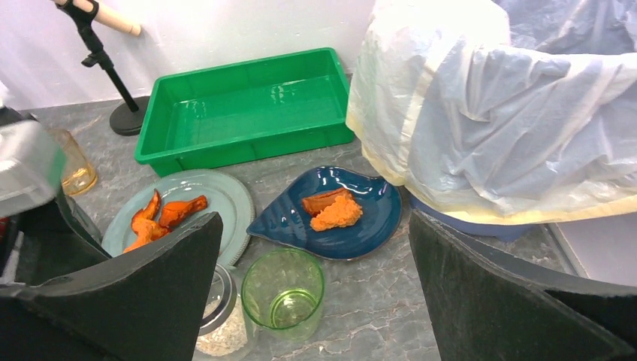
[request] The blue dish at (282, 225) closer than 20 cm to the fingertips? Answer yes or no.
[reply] no
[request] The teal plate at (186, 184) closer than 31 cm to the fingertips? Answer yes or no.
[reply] no
